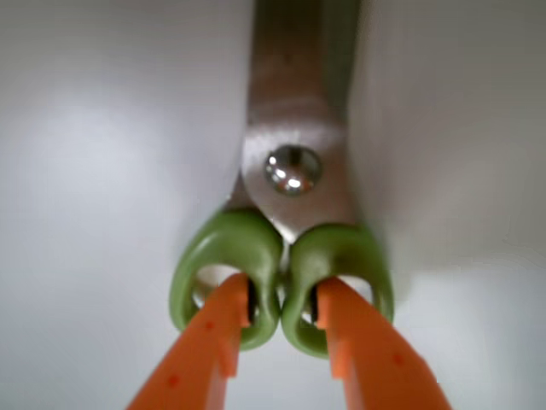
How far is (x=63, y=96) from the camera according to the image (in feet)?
0.188

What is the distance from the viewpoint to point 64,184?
0.216ft

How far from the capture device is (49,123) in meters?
0.060

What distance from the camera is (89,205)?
68 mm
